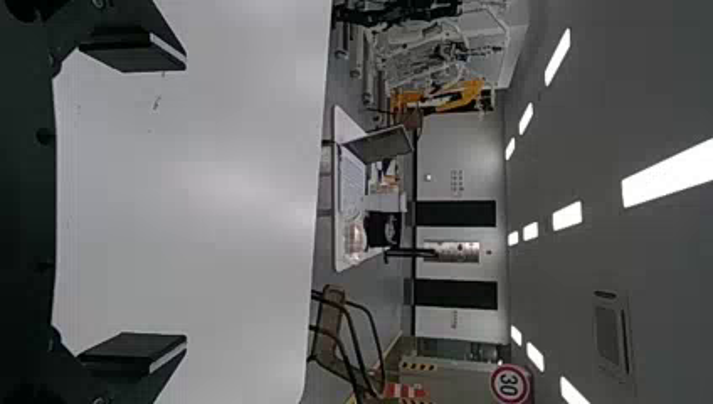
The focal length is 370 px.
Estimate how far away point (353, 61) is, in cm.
411.5
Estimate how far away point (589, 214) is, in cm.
437.8
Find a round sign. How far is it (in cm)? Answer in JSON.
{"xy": [508, 377], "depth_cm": 439.4}
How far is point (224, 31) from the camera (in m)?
0.446
